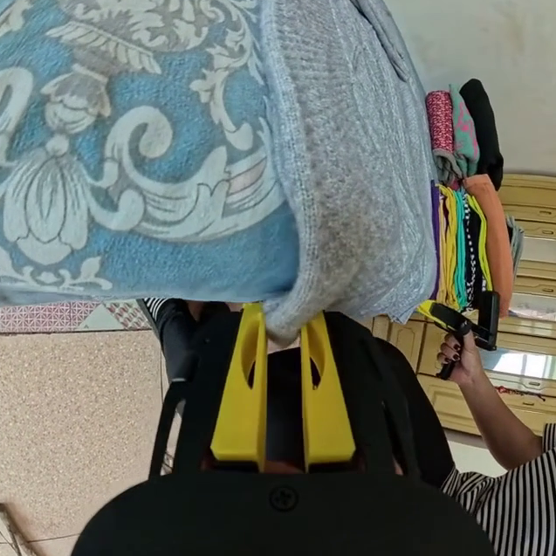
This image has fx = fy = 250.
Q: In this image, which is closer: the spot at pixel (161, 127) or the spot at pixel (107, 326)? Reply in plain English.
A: The spot at pixel (161, 127).
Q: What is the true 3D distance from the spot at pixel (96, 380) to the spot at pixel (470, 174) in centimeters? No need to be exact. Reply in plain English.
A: About 164 cm, straight-line.
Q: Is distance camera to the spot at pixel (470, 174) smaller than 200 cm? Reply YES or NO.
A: YES
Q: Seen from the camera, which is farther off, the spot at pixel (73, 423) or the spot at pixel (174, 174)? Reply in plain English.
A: The spot at pixel (73, 423), by depth.
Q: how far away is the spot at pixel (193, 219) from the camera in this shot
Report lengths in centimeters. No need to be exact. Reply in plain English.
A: The camera is 10 cm from the spot at pixel (193, 219).
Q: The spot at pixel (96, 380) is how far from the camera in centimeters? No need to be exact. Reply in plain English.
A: The spot at pixel (96, 380) sits about 53 cm away.
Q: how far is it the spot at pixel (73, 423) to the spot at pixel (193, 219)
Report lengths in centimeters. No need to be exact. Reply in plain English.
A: approx 77 cm
